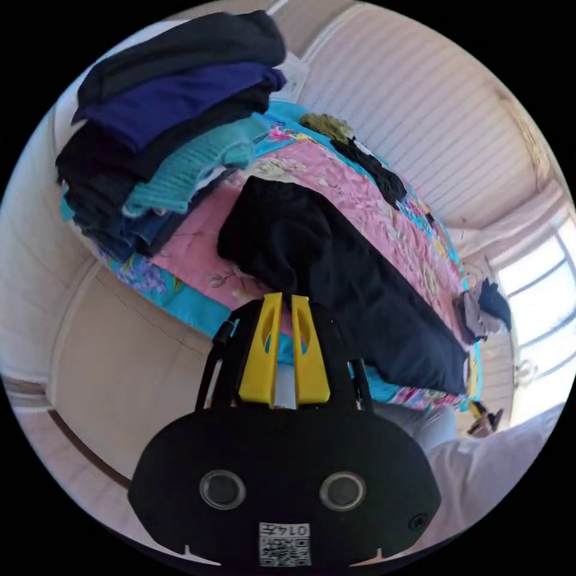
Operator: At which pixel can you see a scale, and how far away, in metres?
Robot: not in frame
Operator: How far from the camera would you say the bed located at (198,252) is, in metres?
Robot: 0.256
